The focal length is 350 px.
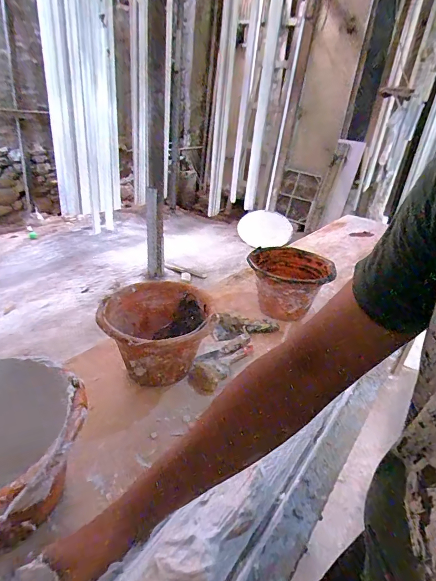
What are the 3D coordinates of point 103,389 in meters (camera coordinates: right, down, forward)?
(-0.243, 0.210, 0.732)

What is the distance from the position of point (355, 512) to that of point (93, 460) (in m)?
1.17

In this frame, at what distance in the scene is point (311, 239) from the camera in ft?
5.72

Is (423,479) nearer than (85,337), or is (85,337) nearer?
(423,479)

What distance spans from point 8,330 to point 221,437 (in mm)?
2096

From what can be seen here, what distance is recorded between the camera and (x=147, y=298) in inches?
32.85

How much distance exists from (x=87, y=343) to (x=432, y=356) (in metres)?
2.03

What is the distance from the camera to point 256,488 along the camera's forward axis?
0.50 meters

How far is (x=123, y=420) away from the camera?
26.48 inches

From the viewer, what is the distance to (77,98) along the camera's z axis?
2.46m

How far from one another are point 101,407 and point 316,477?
16.64 inches

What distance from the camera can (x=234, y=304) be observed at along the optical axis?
1130mm

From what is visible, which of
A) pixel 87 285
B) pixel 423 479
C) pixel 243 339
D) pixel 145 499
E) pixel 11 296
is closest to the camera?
pixel 423 479

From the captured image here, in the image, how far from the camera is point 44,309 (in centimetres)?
232.9

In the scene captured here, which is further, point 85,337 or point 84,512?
point 85,337

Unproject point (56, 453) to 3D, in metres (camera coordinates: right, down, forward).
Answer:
(-0.197, 0.199, 0.421)

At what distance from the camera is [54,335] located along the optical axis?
2.08 m

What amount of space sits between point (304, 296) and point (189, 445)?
705 mm

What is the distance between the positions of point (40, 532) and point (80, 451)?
12.7 cm

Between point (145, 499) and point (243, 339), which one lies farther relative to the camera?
point (243, 339)

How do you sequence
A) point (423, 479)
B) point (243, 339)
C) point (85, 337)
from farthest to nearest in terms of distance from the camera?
1. point (85, 337)
2. point (243, 339)
3. point (423, 479)

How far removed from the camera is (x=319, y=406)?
39.3 cm

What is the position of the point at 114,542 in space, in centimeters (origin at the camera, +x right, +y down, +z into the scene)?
(-10.0, 24.3, 33.3)
